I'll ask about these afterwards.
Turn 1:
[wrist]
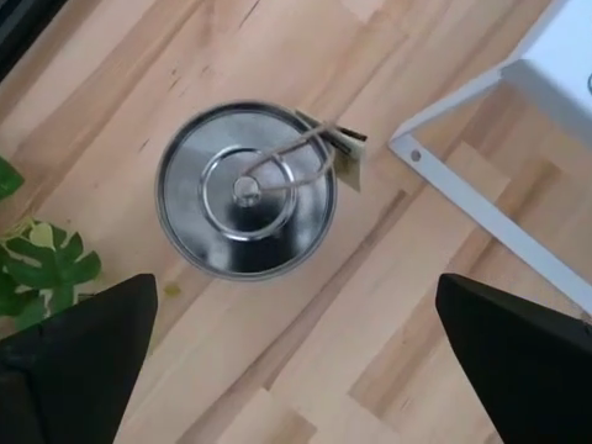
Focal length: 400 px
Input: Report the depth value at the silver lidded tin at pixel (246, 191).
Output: 16.8 centimetres
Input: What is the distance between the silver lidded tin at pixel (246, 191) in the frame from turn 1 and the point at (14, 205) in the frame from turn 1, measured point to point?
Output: 16.7 centimetres
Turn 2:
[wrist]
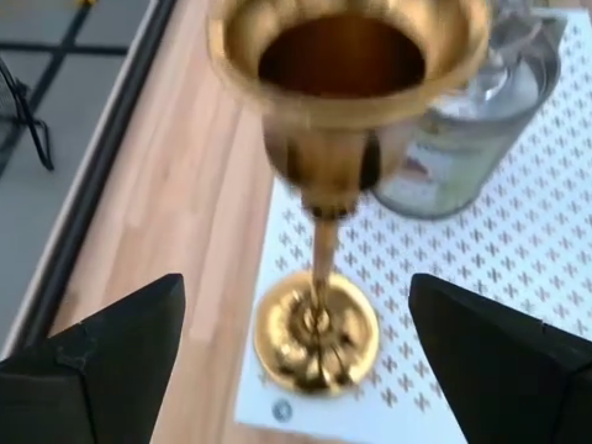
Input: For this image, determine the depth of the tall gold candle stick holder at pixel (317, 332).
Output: 19.9 centimetres
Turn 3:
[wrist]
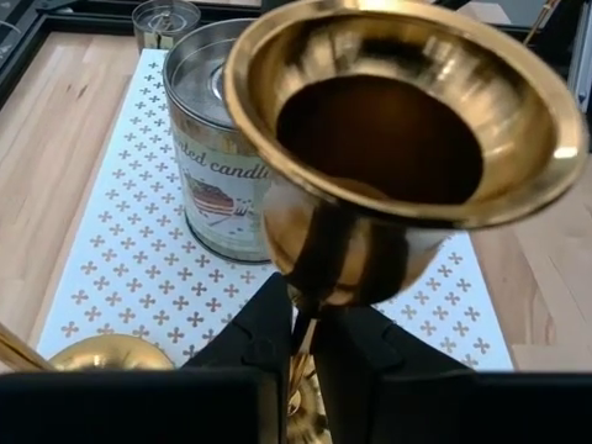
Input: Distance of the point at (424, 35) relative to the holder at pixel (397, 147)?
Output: 2.2 centimetres
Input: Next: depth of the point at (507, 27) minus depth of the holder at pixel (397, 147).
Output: 53.9 centimetres
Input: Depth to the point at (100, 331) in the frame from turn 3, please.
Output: 17.6 centimetres
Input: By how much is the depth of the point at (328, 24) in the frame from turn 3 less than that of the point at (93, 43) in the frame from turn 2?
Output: 174.5 centimetres
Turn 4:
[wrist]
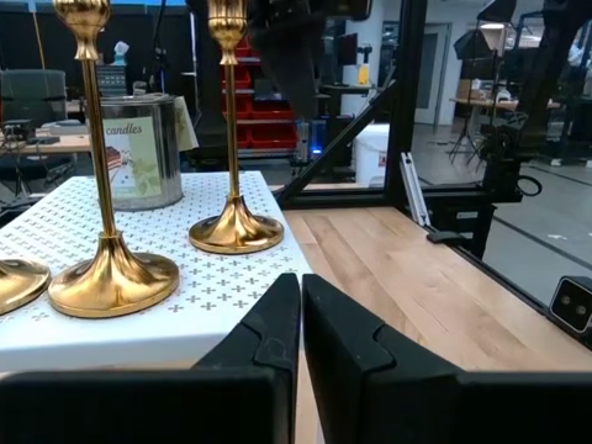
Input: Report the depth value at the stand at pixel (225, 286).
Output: 21.5 centimetres
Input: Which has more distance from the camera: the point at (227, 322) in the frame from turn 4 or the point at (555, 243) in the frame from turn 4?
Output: the point at (555, 243) in the frame from turn 4
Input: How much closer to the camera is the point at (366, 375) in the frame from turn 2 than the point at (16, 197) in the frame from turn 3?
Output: 16.0 centimetres
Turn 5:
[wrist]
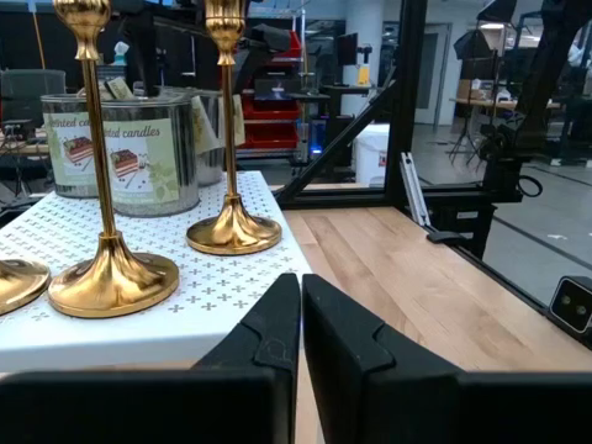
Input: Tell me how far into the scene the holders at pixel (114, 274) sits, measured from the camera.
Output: 19.1 centimetres
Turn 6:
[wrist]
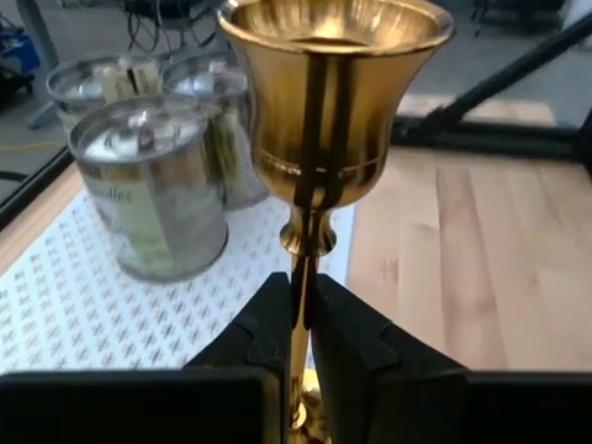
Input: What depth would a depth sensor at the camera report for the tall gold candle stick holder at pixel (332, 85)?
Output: 6.6 centimetres
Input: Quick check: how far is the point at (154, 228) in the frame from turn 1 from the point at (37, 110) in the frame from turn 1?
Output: 10.4 centimetres
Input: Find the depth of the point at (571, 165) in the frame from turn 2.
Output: 26.1 centimetres
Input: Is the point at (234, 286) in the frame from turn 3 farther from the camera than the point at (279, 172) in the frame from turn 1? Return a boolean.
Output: true
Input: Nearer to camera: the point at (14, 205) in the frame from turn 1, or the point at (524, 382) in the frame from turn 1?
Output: the point at (524, 382) in the frame from turn 1
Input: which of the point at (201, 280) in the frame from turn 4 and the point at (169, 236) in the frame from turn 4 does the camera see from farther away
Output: the point at (169, 236) in the frame from turn 4
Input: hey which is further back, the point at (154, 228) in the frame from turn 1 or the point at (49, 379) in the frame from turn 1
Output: the point at (154, 228) in the frame from turn 1
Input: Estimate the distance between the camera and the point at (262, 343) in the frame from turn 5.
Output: 6.7 centimetres
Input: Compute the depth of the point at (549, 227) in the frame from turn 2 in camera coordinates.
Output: 24.4 centimetres
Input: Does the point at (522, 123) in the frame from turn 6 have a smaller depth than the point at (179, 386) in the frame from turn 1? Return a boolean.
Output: false
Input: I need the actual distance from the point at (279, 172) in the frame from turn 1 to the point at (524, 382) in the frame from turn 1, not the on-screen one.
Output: 11.8 centimetres
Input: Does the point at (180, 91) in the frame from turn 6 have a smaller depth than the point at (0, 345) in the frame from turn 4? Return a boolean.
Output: false
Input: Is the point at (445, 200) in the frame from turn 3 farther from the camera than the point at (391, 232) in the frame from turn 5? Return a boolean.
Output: false
